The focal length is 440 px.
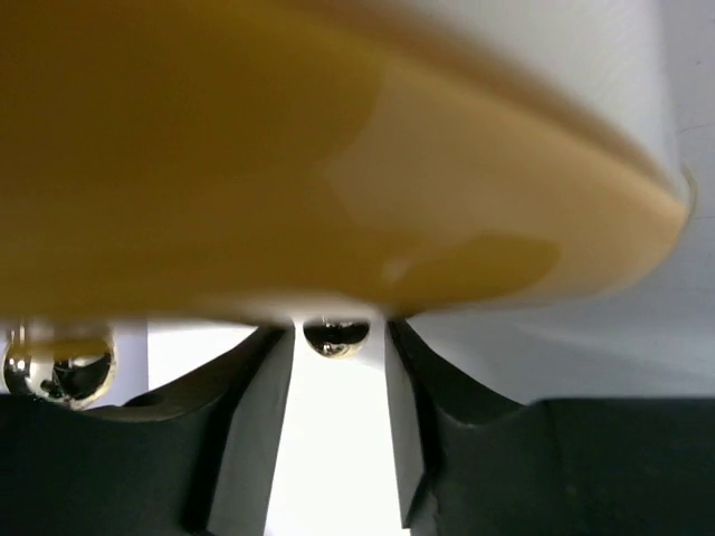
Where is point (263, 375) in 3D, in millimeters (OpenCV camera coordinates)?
(-21, 23, 99)

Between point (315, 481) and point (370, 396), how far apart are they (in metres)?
0.09

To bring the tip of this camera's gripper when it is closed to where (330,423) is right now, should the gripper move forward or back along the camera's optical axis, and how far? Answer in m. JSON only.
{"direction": "forward", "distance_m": 0.115}

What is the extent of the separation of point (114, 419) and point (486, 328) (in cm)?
14.7

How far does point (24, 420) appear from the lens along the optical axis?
0.111ft

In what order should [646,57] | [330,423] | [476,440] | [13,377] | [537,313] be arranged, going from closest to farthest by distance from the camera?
1. [476,440]
2. [13,377]
3. [646,57]
4. [537,313]
5. [330,423]

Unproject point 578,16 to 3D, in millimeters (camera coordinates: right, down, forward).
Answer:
(65, -77, 128)

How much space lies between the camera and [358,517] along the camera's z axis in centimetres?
24.1

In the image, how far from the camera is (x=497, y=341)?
0.16m

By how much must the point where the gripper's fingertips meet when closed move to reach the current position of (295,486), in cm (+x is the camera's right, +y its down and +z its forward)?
(-3.7, 13.1, 15.5)

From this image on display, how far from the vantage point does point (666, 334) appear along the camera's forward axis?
118mm

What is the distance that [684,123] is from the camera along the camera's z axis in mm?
114

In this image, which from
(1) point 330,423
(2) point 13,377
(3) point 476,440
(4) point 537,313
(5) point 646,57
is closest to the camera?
(3) point 476,440

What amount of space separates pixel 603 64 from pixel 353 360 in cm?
17.7

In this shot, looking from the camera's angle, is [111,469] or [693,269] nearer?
[111,469]

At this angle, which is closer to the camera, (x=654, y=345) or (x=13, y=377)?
(x=13, y=377)

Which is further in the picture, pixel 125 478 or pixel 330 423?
pixel 330 423

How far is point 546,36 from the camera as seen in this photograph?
13.0cm

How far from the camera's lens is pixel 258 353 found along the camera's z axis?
10.4 centimetres

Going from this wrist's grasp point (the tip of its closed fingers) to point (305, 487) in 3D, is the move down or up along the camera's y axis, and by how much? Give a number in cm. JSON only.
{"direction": "down", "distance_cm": 12.6}

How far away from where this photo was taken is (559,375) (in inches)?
5.68

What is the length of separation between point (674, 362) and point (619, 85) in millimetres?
79

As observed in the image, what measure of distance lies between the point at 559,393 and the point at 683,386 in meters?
0.04

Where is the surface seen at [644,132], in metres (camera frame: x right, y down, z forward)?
(0.079, -0.039, 0.120)

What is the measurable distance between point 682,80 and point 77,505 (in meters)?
0.15

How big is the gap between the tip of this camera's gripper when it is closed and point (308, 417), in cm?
15.9

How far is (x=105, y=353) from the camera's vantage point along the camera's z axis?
10.0 centimetres
